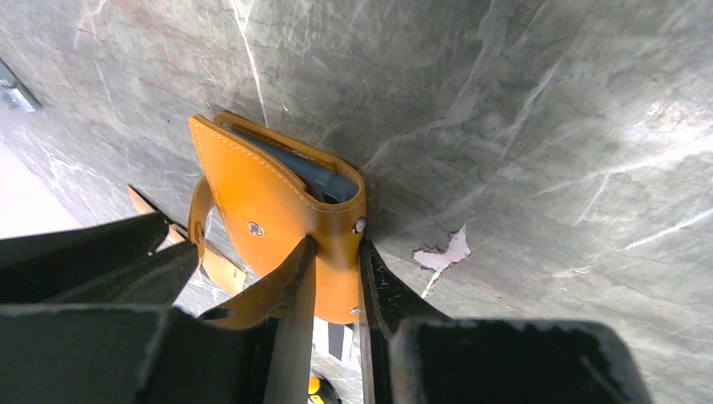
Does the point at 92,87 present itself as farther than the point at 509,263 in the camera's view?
Yes

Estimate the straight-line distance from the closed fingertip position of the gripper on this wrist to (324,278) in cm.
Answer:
2.1

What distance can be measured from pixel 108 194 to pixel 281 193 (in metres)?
0.329

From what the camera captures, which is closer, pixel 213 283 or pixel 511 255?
pixel 511 255

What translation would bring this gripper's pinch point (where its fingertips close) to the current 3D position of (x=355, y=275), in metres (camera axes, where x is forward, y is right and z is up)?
(0.005, 0.006, -0.013)

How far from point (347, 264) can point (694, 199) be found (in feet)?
0.349

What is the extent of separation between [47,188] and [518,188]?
754 millimetres

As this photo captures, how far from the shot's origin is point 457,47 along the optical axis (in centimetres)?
7.9

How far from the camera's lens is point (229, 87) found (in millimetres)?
132

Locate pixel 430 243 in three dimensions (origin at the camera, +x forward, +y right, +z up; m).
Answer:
(0.132, 0.027, -0.014)

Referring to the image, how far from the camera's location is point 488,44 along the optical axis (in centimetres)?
7.5

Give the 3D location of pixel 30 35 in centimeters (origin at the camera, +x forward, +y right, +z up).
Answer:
(19.9, -18.0, 9.3)

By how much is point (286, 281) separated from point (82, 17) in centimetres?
15.3

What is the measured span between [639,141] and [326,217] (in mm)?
88

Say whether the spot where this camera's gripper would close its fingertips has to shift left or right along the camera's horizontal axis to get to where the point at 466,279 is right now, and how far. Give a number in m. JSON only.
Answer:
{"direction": "right", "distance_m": 0.047}

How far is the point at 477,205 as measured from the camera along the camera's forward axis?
10.7cm

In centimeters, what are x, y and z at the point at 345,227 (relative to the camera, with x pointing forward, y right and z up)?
(13.1, -0.4, -0.8)

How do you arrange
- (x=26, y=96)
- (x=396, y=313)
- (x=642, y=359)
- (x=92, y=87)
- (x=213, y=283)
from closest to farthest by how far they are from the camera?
(x=396, y=313)
(x=642, y=359)
(x=92, y=87)
(x=26, y=96)
(x=213, y=283)

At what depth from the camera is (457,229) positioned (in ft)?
0.389

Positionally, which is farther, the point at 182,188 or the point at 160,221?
the point at 182,188

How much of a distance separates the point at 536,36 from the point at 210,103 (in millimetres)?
122

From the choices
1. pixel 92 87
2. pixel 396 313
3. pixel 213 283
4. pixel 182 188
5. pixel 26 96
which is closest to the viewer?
pixel 396 313

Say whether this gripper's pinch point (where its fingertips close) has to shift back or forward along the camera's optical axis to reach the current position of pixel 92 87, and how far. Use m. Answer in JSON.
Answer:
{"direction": "forward", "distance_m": 0.053}

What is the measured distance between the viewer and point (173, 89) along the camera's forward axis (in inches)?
6.12

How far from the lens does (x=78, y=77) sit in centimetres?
20.3

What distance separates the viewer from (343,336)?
0.817 feet

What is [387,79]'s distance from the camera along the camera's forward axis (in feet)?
0.308
